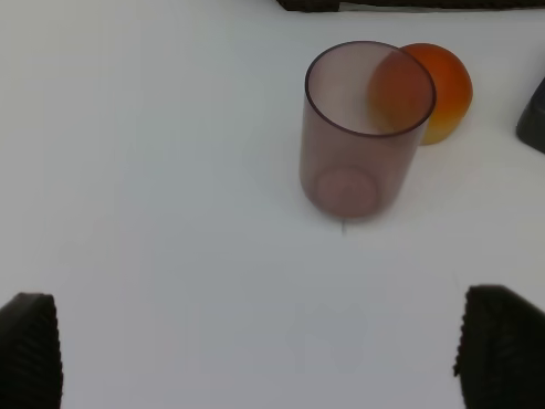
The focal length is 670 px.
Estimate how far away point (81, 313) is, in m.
0.396
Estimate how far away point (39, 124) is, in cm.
47.7
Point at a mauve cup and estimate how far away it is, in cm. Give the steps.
Pixel: (370, 96)
Endpoints: (362, 217), (373, 42)
Span in the image = √((373 − 362)² + (217 − 42)²) = 175 px
Actual span ≈ 10.6 cm
Depth = focal length × actual span / span in the image = 670 × 10.6 / 175 = 40.6 cm
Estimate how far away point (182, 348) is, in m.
0.383
